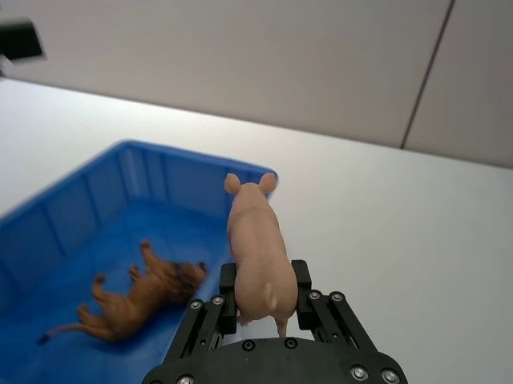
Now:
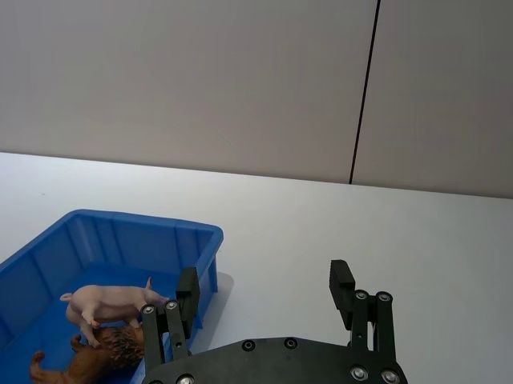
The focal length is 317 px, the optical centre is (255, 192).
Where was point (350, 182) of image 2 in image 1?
[402, 146]
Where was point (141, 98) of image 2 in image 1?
[191, 37]
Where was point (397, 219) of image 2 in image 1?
[453, 189]
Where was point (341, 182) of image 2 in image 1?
[393, 145]
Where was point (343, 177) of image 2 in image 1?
[395, 140]
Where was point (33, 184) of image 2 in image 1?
[78, 118]
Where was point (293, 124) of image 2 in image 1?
[351, 78]
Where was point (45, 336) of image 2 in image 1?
[94, 258]
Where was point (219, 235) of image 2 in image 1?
[273, 179]
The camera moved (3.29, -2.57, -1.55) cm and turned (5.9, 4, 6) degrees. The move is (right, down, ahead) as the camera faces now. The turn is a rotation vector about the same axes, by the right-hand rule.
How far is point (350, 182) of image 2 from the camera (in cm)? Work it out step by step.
Same point in image 1: (402, 146)
Lens distortion: small
With the camera's turn undone = (402, 146) rotated by (-5.9, -4, -6) degrees = (371, 166)
Shift in x = 371 - 350 = 21 px
Pixels from centre = 371 - 255 = 116 px
Depth = (focal length · move right - pixels from centre · move ahead) / shift = (317 · 3.29 - 116 · (-1.55)) / 21 = (1042.93 - (-179.8)) / 21 = 1222.73 / 21 = 58.2 cm
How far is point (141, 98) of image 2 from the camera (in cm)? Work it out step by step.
Same point in image 1: (191, 37)
Lens distortion: small
With the camera's turn undone = (191, 37) rotated by (-5.9, -4, -6) degrees = (157, 82)
Shift in x = 157 - 141 = 16 px
Pixels from centre = 157 - 255 = -98 px
Depth = (focal length · move right - pixels from centre · move ahead) / shift = (317 · 3.29 - (-98) · (-1.55)) / 16 = (1042.93 - 151.9) / 16 = 891.03 / 16 = 55.7 cm
